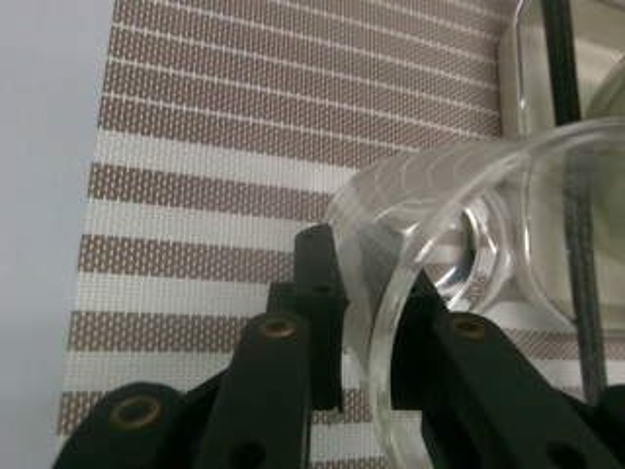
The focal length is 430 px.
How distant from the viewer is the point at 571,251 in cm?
16.5

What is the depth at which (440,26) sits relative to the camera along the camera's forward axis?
0.188 meters

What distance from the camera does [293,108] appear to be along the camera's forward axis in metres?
0.157

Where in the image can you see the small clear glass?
(477, 272)

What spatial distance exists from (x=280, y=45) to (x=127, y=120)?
0.063 metres

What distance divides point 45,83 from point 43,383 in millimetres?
90

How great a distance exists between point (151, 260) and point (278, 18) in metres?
0.103

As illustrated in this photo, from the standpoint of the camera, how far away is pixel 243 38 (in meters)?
0.155

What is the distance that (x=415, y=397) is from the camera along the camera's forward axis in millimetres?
80

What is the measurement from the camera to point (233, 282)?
138 mm

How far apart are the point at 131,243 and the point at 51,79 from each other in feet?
0.188

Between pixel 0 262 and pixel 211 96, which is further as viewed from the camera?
pixel 211 96

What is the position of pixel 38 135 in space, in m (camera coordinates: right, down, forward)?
(-0.083, -0.030, 0.126)

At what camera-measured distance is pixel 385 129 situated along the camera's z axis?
0.169 metres

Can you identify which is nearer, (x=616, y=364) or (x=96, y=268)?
(x=96, y=268)

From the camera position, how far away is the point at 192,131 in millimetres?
142

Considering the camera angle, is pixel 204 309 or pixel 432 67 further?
pixel 432 67

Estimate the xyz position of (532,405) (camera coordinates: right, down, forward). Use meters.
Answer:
(0.029, 0.022, 0.056)
